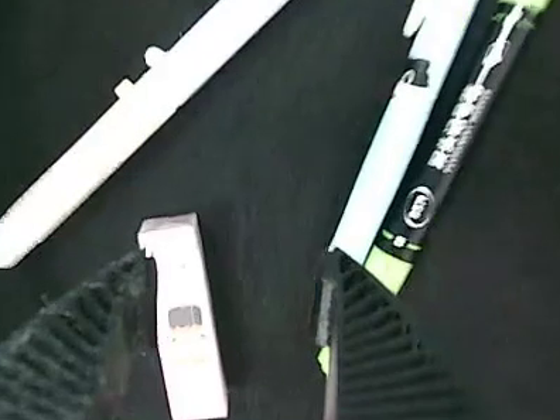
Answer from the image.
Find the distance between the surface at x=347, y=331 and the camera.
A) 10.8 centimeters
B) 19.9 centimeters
A)
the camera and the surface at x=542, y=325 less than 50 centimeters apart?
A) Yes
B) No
A)
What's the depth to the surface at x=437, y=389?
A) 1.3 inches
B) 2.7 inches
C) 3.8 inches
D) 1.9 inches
C)
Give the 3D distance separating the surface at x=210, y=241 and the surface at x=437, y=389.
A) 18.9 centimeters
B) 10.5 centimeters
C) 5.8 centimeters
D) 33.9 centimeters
B)
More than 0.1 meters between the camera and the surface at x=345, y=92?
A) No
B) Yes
B)
